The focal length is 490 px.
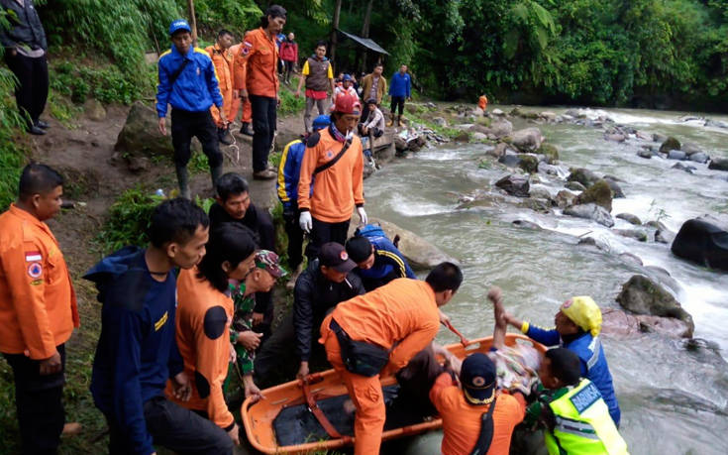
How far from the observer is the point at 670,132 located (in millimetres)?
23516

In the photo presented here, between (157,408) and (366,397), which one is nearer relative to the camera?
(157,408)

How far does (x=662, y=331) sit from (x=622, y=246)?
3566 millimetres

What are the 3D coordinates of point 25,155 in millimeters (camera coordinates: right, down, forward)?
(-4130, -882, 5996)

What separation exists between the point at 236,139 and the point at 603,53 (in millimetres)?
30630

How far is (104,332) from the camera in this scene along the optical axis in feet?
6.67

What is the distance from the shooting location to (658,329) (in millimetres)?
5953

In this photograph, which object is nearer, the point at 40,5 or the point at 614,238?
the point at 40,5

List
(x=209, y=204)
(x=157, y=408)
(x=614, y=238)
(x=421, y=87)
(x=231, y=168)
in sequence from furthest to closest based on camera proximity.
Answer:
(x=421, y=87), (x=614, y=238), (x=231, y=168), (x=209, y=204), (x=157, y=408)

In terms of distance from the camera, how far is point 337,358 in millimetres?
3131

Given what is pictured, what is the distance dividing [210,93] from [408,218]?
16.5ft

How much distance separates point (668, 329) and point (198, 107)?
19.6ft

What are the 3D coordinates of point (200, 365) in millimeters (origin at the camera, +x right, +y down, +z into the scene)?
(-802, 676, 2414)

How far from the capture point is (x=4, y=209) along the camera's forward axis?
432cm

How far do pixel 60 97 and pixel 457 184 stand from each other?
827 centimetres

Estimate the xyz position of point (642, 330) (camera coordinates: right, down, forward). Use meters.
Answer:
(3.37, 1.25, 5.96)

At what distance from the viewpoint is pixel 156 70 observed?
983 cm

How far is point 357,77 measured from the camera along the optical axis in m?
20.9

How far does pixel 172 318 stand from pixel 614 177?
1449 centimetres

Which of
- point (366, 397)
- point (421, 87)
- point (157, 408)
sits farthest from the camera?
point (421, 87)

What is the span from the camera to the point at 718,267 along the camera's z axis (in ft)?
28.1

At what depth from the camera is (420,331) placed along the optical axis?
3.17m

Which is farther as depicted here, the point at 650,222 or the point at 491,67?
the point at 491,67
